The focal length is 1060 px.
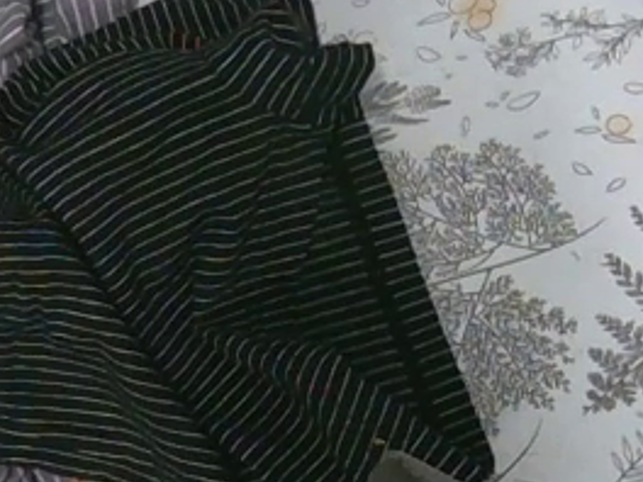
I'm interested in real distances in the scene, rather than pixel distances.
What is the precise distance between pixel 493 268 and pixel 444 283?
1.7 cm

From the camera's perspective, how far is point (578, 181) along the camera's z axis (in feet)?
1.300

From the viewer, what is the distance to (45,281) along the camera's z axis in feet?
1.167

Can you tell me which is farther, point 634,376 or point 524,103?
point 524,103

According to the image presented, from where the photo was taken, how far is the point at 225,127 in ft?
1.206

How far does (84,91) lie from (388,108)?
115mm

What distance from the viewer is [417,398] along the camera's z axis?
0.380 metres

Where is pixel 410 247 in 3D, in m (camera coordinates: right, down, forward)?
(0.029, 0.003, 0.394)

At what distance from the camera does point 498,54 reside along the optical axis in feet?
1.353

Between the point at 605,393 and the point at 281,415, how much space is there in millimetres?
106

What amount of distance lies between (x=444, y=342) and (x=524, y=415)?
36mm

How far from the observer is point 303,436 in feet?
1.196

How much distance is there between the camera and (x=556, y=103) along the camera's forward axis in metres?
0.405

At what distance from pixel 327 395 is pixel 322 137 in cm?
9.2

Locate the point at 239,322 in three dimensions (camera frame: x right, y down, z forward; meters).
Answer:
(-0.029, 0.029, 0.373)

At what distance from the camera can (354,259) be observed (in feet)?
1.283

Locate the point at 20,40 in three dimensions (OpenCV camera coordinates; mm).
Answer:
(-117, -80, 407)

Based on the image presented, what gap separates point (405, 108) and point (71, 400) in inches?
6.43

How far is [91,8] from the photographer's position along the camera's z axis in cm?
42.3
